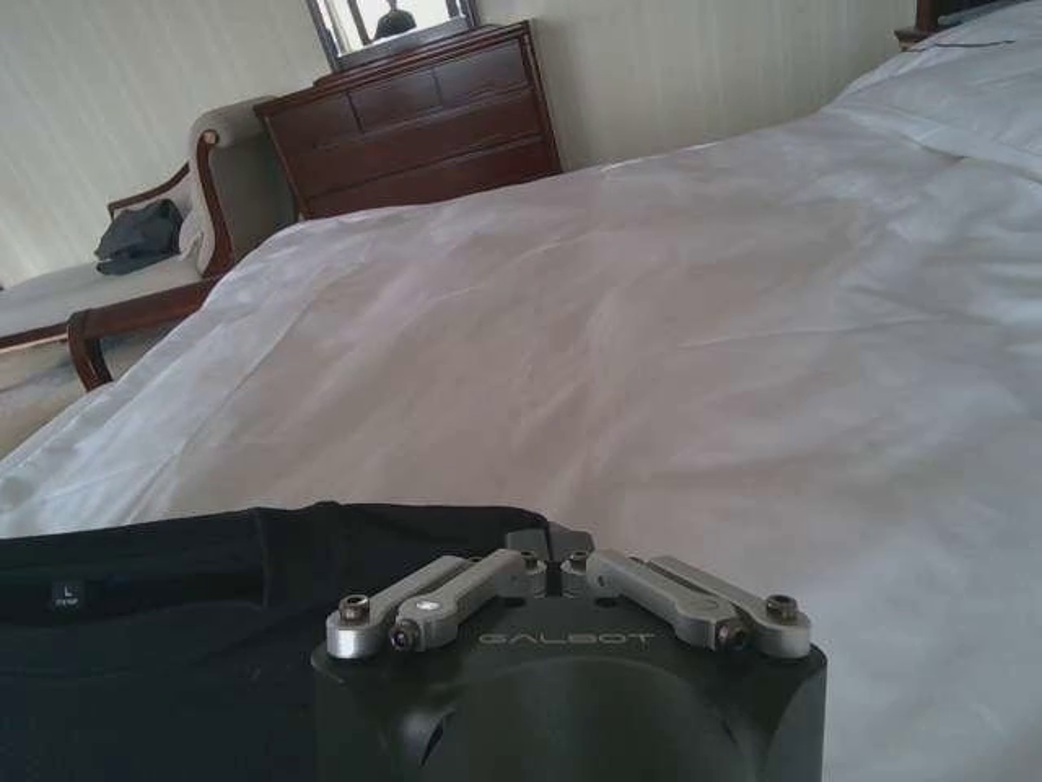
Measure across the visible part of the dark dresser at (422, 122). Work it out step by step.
Physical size: about 113.1 cm
Opposite edges: (279, 155), (543, 95)
Apparent size = sqrt((543 - 279)^2 + (155 - 95)^2) = 271 px
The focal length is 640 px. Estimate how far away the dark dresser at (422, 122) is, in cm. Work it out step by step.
Distance = focal length * physical size / apparent size = 640 * 113.1 / 271 = 267.1 cm
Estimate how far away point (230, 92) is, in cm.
302.0
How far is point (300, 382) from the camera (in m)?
0.662
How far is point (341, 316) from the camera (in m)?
0.806
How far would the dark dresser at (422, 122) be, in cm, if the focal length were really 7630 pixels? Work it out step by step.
Distance = focal length * physical size / apparent size = 7630 * 113.1 / 271 = 3184.3 cm
